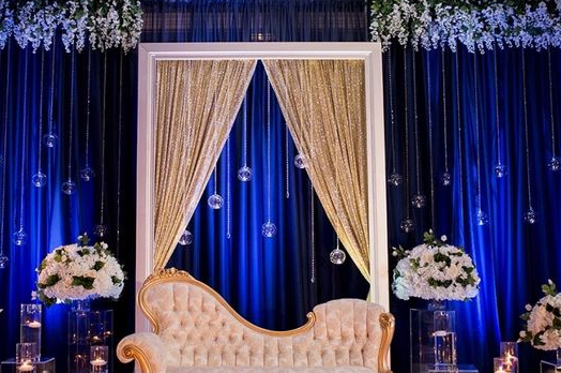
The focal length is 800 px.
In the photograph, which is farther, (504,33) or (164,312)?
(504,33)

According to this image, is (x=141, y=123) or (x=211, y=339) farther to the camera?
(x=141, y=123)

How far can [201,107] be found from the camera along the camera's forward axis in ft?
24.0

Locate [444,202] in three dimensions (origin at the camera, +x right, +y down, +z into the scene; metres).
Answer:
(1.53, 0.15, 7.54)

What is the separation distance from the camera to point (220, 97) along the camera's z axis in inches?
289

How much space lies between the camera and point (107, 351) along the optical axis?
6.72 m

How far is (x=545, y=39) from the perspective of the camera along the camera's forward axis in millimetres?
7613

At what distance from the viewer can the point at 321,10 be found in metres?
7.72

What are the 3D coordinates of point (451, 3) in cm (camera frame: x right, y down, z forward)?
(157, -167, 746)

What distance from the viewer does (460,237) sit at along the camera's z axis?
7.42 metres

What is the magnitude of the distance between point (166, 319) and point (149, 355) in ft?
1.74

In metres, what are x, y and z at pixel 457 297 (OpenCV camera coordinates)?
(1.49, 0.94, 6.78)

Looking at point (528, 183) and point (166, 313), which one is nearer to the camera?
point (166, 313)

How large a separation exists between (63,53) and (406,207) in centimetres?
354

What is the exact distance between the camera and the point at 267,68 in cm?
739

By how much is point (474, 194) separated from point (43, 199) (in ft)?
13.1

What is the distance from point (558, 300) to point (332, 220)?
80.3 inches

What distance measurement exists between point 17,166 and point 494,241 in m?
4.47

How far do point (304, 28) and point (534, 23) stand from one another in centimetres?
212

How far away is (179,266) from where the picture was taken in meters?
7.34

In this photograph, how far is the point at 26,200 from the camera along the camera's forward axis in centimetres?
735
